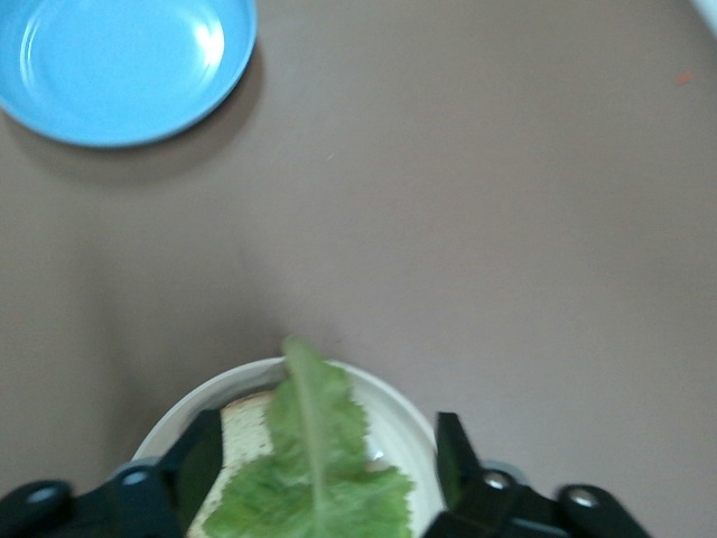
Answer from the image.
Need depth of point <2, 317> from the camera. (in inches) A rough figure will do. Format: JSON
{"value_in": 11}

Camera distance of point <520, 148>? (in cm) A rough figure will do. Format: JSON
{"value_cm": 34}

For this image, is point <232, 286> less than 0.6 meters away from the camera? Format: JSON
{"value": true}

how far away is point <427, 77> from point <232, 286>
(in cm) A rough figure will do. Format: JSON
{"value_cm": 23}

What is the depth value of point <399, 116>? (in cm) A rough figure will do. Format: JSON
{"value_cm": 34}

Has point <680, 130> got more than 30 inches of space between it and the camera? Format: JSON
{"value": false}

